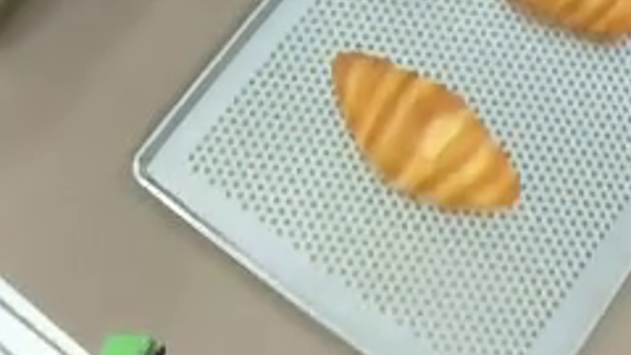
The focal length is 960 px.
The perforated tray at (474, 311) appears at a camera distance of 0.613 metres.
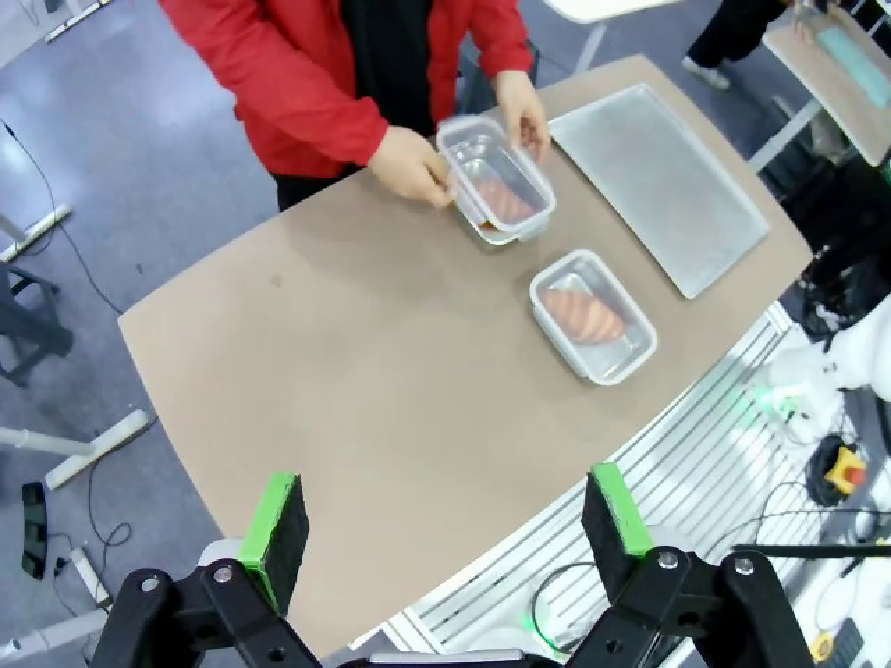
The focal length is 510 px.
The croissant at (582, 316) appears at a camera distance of 0.715 metres.
